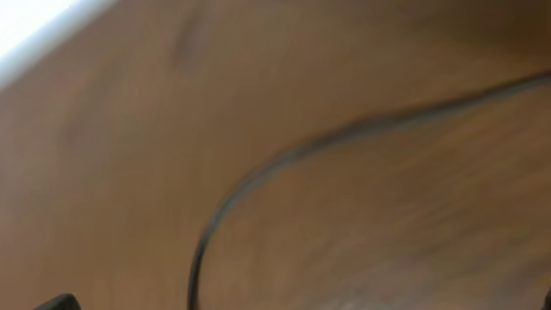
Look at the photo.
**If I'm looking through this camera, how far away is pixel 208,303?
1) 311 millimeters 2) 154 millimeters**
1) 311 millimeters

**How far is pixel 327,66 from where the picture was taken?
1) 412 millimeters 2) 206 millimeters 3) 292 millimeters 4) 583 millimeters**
3) 292 millimeters

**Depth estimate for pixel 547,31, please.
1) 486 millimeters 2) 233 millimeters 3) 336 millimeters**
2) 233 millimeters

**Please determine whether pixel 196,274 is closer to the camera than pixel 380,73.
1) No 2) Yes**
1) No

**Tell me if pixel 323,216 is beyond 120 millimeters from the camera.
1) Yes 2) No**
1) Yes

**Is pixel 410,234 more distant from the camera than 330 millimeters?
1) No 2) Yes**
1) No

